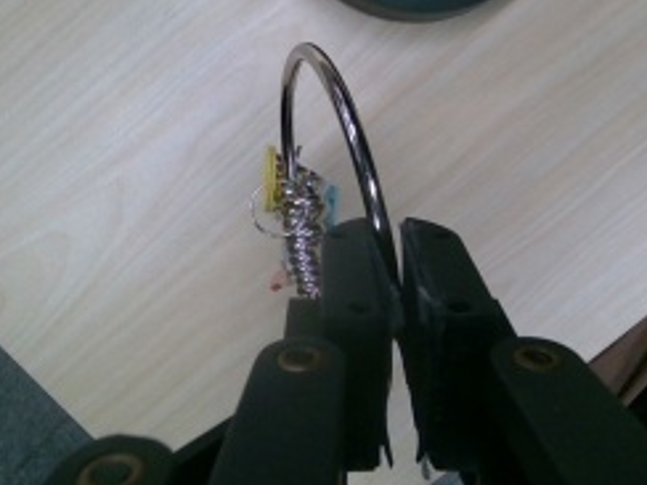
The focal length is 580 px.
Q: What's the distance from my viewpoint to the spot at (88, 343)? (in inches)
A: I'd say 12.7 in.
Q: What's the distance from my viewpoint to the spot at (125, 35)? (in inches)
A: I'd say 11.5 in.
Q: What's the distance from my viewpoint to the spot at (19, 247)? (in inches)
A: I'd say 12.3 in.
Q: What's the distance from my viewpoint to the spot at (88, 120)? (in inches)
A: I'd say 11.8 in.
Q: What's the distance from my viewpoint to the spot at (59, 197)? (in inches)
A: I'd say 12.1 in.
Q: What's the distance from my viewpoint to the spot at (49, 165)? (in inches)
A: I'd say 11.9 in.
